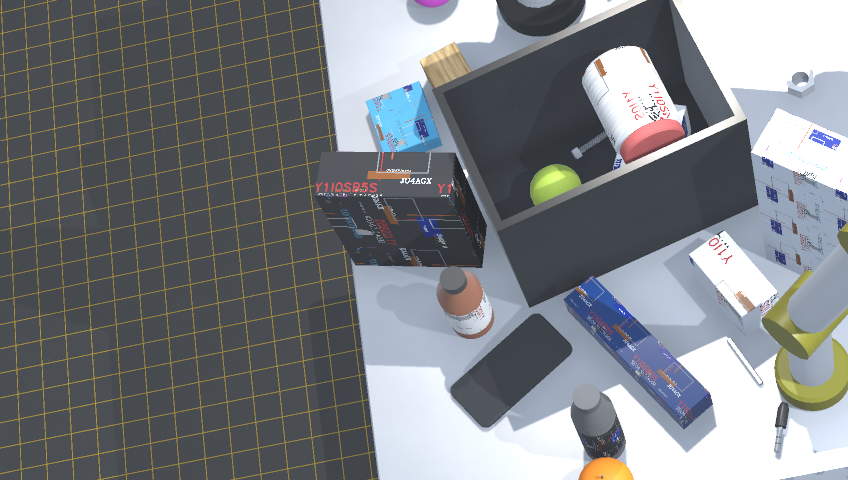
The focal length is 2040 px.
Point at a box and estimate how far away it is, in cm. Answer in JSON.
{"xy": [404, 120], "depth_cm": 255.2}
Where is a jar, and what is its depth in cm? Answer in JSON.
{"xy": [632, 102], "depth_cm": 227.2}
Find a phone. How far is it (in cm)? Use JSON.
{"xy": [511, 370], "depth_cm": 240.2}
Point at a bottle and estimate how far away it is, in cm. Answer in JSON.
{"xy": [597, 423], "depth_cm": 223.5}
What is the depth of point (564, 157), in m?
2.51
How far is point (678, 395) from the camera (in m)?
2.31
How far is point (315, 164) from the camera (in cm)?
334.9
